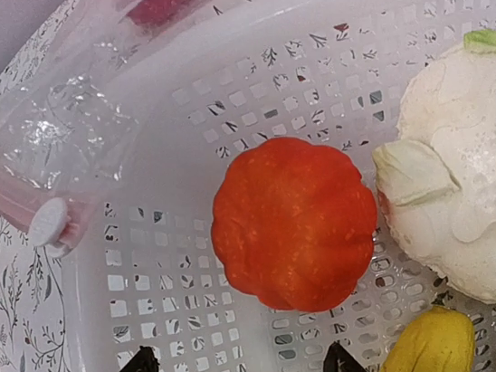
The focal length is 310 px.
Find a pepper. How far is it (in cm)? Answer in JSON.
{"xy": [295, 211], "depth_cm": 11.1}
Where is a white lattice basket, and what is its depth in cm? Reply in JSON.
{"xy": [267, 55], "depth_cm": 11.3}
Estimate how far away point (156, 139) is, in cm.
13.4
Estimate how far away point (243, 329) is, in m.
0.17
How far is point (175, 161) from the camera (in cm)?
14.7
